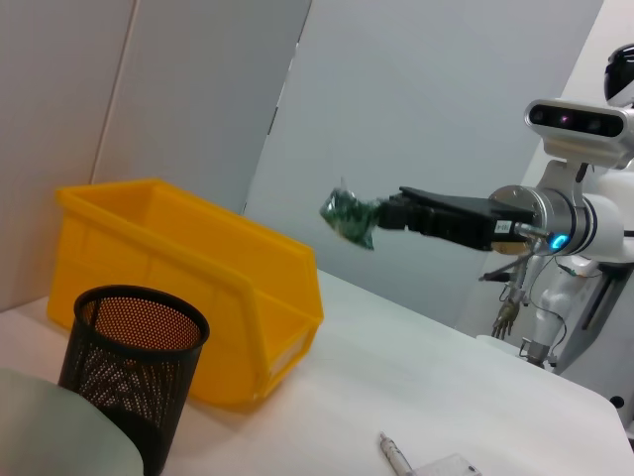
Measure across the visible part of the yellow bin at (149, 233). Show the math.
Actual size ≈ 23.7 cm
Edges: (61, 234), (308, 348)
Size in pixels = √((308 − 61)² + (348 − 234)²) = 272 px
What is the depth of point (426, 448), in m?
0.547
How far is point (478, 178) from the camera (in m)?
0.928
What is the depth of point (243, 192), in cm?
93.4
